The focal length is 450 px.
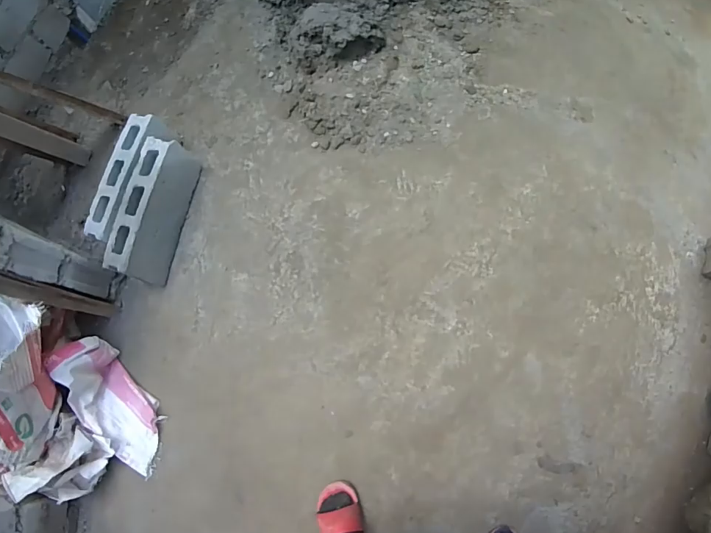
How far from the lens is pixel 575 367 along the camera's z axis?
39.62 inches

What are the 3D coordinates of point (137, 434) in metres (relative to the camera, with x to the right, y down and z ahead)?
(-0.671, 0.516, 1.207)

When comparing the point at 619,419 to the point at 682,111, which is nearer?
the point at 619,419

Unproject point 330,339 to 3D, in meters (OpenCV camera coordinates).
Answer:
(-0.064, 0.190, 1.158)

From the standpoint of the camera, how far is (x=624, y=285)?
102.5 cm

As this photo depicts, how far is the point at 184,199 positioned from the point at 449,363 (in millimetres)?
904

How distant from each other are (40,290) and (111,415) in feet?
1.535

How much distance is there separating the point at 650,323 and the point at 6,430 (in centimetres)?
182.6

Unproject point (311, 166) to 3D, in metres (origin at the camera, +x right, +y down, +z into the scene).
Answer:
(-0.126, -0.287, 1.279)

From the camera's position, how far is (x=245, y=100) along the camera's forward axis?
1.391 meters

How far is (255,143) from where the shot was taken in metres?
1.334

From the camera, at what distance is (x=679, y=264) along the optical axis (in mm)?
986

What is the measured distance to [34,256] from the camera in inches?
37.89

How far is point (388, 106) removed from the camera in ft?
4.001

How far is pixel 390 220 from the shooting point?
1179mm

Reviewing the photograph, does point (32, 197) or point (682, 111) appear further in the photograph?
point (32, 197)

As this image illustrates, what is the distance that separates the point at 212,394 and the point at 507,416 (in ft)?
2.624

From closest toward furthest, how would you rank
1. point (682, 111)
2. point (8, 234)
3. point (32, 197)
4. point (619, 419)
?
point (8, 234) → point (619, 419) → point (682, 111) → point (32, 197)

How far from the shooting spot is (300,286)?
120.5 cm

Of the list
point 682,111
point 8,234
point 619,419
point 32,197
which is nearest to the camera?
point 8,234

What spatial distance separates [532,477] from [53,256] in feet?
4.513

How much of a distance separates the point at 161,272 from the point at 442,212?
0.834 m
